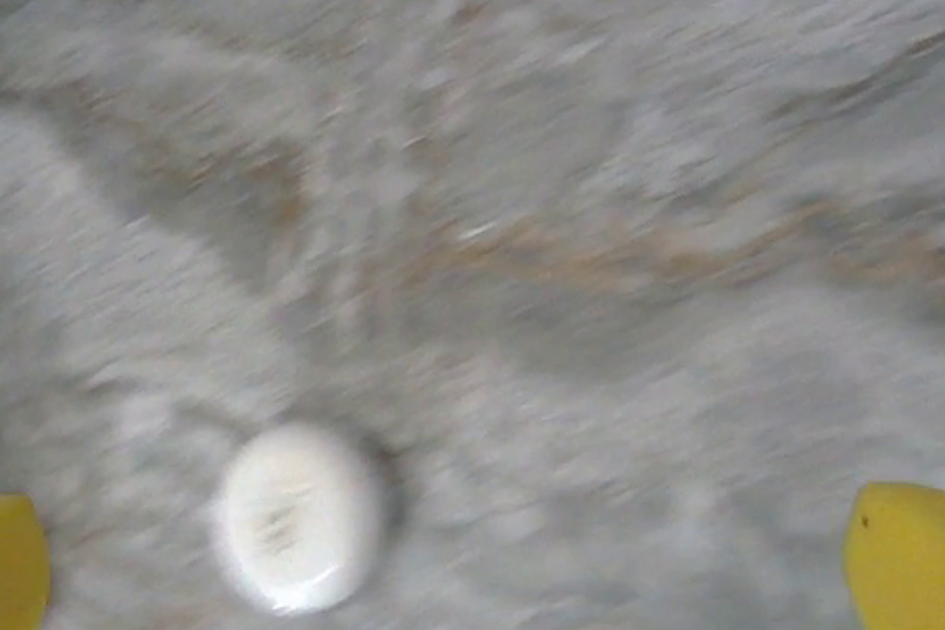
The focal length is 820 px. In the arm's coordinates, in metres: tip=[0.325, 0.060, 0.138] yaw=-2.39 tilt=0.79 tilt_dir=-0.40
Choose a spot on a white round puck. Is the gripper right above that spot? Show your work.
White round puck: pixel (301, 503)
Where the gripper would land: (632, 479)
Gap right in the image ≈ -0.083 m
Gap up in the image ≈ -0.005 m
Image right, in the arm's axes = (cos(yaw), sin(yaw)) = (cos(-2.39), sin(-2.39)) = (-0.731, -0.683)
Image up, in the arm's axes = (-sin(yaw), cos(yaw)) = (0.683, -0.731)
Move = gap right * image right + gap up * image up = -0.083 * (-0.731, -0.683) + (-0.005) * (0.683, -0.731) = (0.057, 0.060) m
Goal = tip + move = (0.325, 0.060) + (0.057, 0.060) = (0.382, 0.120) m
Length of the move = sqrt(0.057^2 + 0.060^2) = 0.083 m
Lined up (within 0.02 m)? 0.083 >= 0.02, so no
